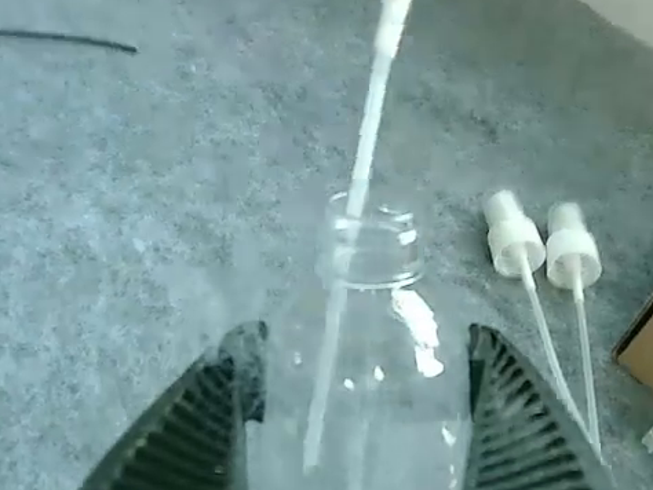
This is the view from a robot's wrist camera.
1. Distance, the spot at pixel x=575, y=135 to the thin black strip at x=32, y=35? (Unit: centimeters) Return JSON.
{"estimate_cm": 31.1}
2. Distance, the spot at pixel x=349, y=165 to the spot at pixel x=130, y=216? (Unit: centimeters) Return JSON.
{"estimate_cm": 10.5}
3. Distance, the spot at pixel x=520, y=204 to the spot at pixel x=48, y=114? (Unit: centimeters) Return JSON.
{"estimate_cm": 23.4}
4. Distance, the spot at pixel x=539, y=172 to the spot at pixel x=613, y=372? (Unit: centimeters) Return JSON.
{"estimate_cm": 12.2}
